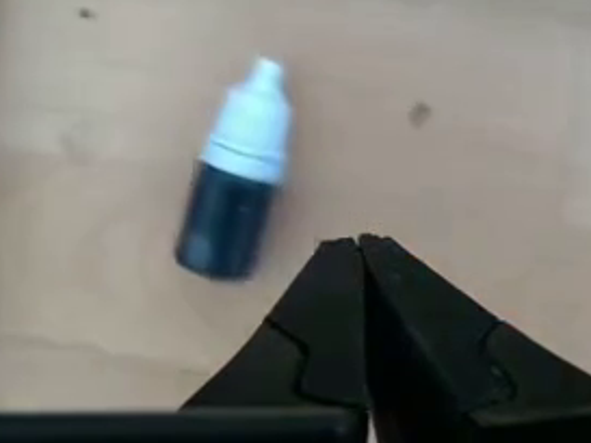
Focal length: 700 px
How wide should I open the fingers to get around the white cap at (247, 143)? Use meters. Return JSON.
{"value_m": 0.014}
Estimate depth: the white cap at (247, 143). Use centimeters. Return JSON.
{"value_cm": 14.7}
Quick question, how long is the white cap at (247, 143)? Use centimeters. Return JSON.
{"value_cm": 2.4}
